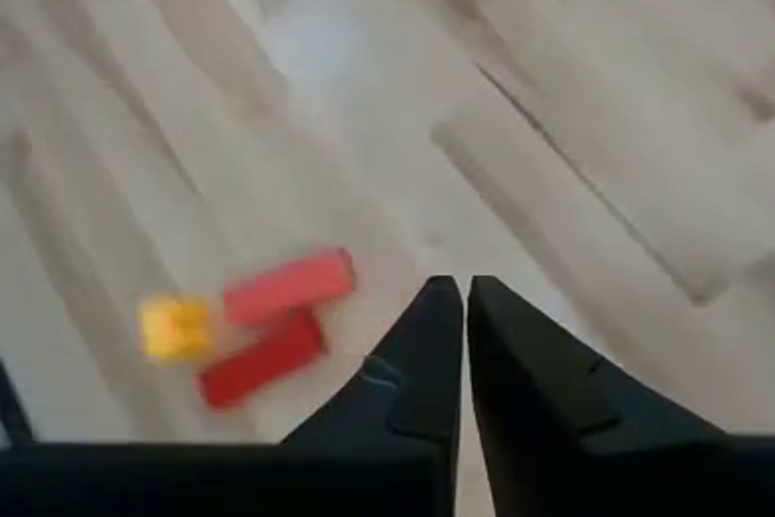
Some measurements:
The estimated distance from the yellow cube at (172, 316) to the red bar at (292, 344) is 7 cm.
Side to side, the width of the yellow cube is about 4 cm.
The yellow cube lies at roughly 36 cm from the camera.
The estimated depth of the red bar at (292, 344) from the camera is 35 cm.
